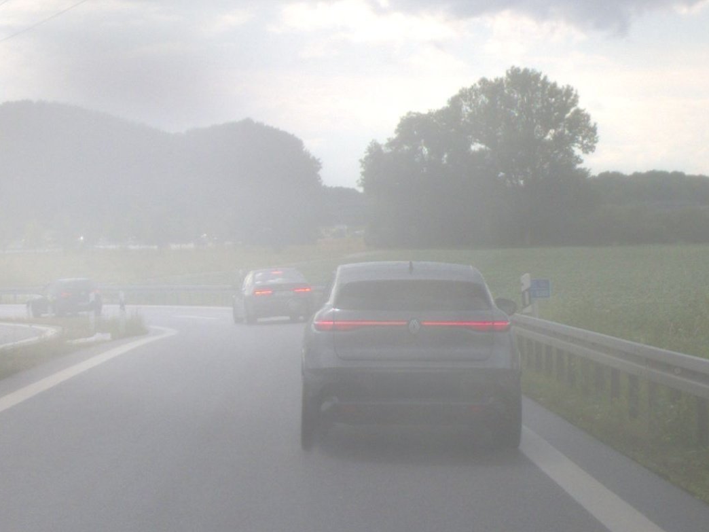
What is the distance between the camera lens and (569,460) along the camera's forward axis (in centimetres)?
1746

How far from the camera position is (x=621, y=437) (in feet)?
65.1

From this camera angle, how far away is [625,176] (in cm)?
3980

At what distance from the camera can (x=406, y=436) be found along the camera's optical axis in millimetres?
17323

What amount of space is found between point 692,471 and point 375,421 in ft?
7.77

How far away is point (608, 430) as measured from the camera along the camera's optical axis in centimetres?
2099

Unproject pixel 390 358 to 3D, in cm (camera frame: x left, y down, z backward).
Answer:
(-27, 68, -1730)

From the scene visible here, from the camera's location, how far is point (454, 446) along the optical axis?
56.7 ft

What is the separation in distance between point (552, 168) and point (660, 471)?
2304 cm

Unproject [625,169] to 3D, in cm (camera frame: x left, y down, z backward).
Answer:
(-463, -163, -3967)

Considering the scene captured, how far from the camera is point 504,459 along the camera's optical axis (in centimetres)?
1729

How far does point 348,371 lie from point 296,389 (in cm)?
42

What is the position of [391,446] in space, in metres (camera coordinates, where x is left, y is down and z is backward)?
(-0.28, 1.33, -17.30)

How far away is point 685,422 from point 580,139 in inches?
802

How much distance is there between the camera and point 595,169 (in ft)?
131

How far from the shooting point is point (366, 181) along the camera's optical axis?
57.0 ft
